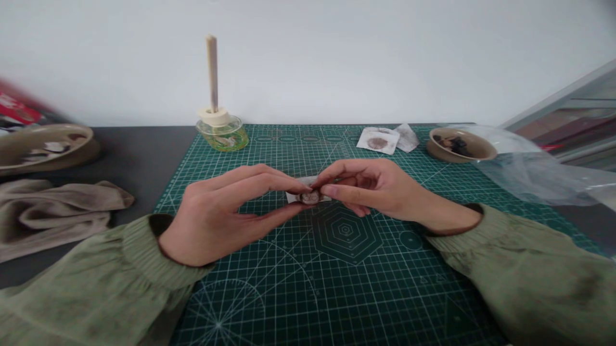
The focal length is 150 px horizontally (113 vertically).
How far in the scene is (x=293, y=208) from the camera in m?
0.152

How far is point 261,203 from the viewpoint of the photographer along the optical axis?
0.183 meters

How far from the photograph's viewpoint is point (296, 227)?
19.5 cm

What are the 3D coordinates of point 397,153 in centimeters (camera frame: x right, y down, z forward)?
(18.9, -5.6, 30.6)

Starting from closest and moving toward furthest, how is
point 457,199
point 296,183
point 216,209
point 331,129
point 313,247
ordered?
point 216,209 → point 296,183 → point 313,247 → point 457,199 → point 331,129

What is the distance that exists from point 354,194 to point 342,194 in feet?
0.036

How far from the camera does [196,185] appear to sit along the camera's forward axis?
11.6cm

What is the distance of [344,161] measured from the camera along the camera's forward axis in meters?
0.167

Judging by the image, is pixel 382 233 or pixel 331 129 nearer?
pixel 382 233

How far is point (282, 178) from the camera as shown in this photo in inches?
4.99

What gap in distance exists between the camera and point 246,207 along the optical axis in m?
0.178

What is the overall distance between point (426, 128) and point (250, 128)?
42.9 cm

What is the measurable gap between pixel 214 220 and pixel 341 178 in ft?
0.469

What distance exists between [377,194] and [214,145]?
10.56 inches

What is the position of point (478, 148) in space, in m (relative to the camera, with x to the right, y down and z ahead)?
(0.324, -0.062, 0.281)

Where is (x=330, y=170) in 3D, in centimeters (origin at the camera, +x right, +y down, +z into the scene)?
(2.7, -0.4, 16.4)

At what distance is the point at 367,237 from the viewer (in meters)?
0.192

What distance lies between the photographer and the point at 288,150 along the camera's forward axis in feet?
0.948

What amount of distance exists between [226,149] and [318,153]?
16.5 cm

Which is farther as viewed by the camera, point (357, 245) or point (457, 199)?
point (457, 199)

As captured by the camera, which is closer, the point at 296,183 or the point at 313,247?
the point at 296,183

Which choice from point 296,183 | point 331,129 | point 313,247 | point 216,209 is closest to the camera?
point 216,209

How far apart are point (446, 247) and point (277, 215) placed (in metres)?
0.178
